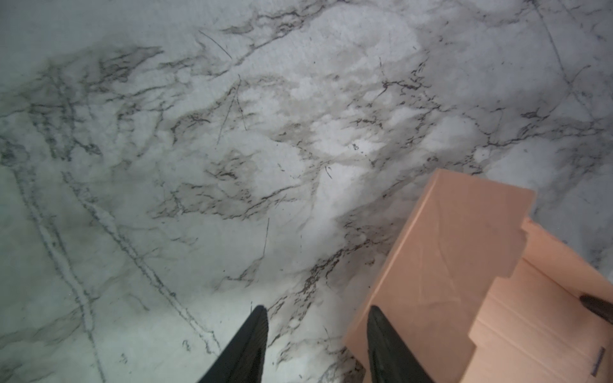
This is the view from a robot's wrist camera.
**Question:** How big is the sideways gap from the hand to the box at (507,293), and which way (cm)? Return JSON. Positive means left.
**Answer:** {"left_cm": -12.9}

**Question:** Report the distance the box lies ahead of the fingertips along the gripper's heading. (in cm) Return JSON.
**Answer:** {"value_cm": 3.7}

